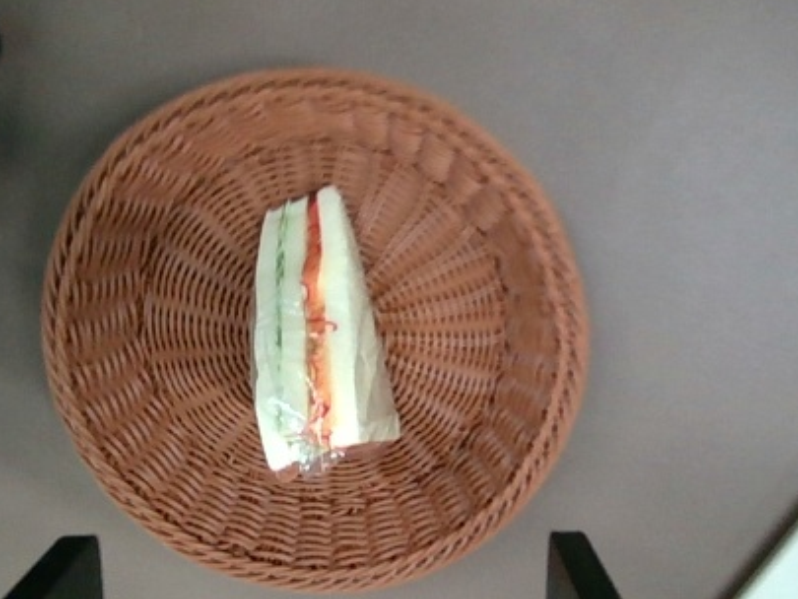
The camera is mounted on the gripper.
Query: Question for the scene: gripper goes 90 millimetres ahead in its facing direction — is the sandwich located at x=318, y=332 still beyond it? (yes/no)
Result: Yes.
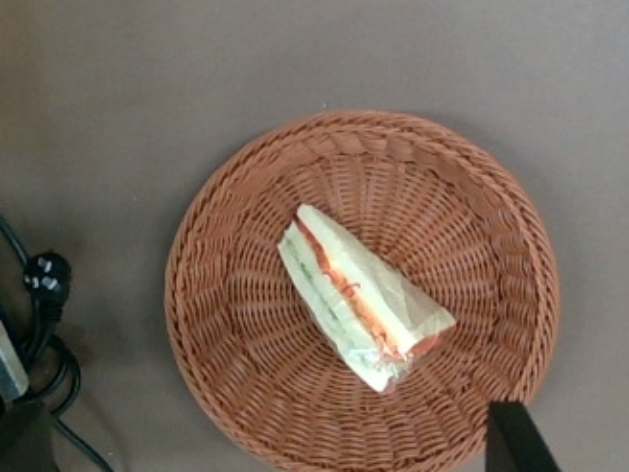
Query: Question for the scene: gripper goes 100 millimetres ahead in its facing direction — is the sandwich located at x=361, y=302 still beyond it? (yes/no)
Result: Yes.
